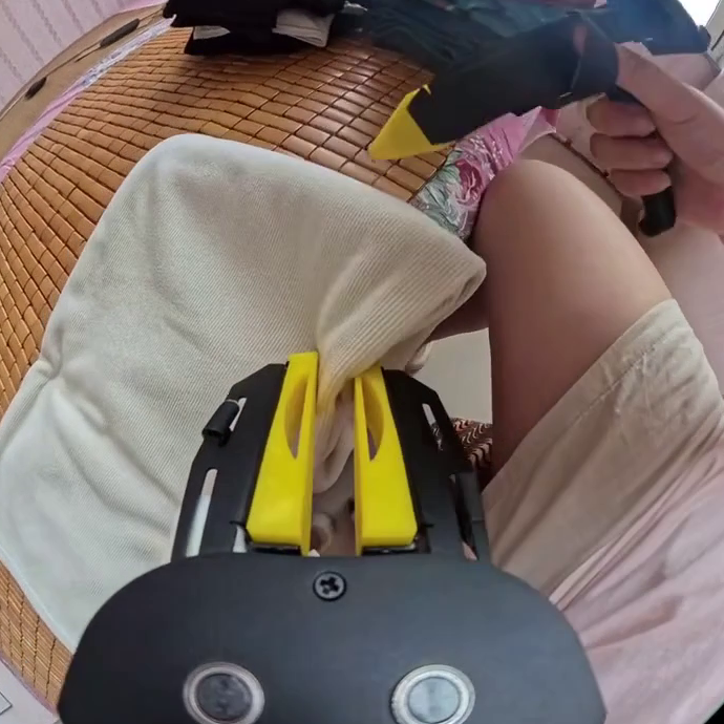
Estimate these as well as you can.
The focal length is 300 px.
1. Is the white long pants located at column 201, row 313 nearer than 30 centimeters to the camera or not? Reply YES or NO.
YES
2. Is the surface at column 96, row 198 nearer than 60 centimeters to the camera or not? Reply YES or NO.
YES
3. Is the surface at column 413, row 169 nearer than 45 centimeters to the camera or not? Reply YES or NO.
YES
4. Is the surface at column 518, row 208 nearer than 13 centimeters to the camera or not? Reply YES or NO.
NO
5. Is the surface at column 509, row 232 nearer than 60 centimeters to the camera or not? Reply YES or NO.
YES
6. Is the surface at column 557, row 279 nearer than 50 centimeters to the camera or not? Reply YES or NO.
YES
